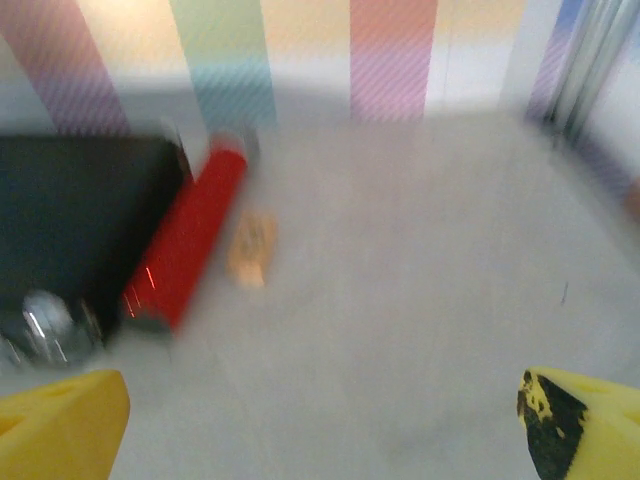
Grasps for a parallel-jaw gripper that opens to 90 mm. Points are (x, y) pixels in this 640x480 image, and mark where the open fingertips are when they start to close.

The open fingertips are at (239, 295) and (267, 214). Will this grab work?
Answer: Yes

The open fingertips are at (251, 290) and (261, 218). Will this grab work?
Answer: Yes

